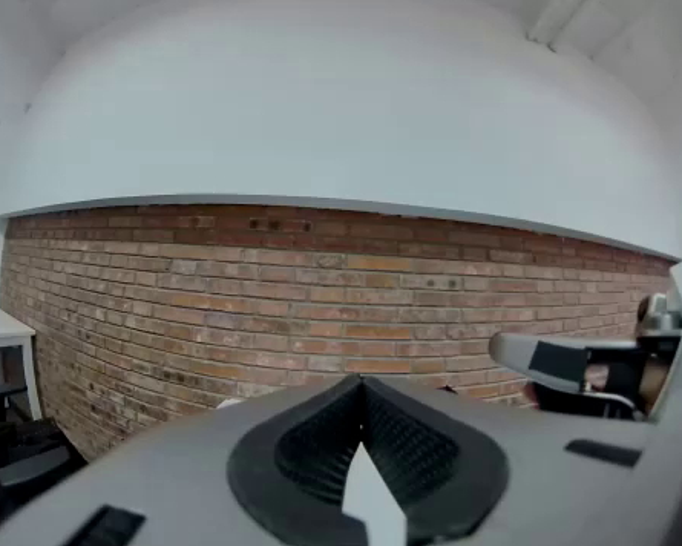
please estimate depth for pixel 434,281 around 79.5 cm
Give me the range from the camera to pixel 166,304. around 78.9 cm
Please determine how far apart pixel 348,333 and pixel 203,276 are. around 56.7 cm
Looking at this photo, what's the depth of pixel 334,339? around 77.6 cm
